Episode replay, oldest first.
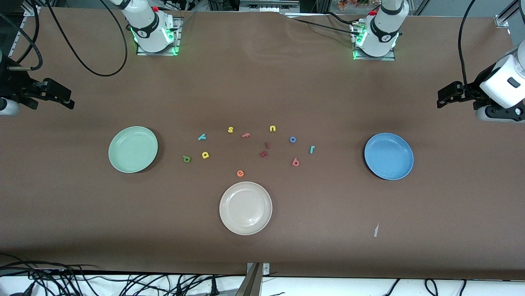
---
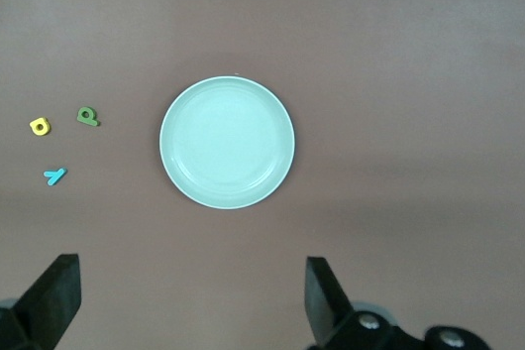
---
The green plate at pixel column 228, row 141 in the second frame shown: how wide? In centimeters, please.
about 19.9 centimeters

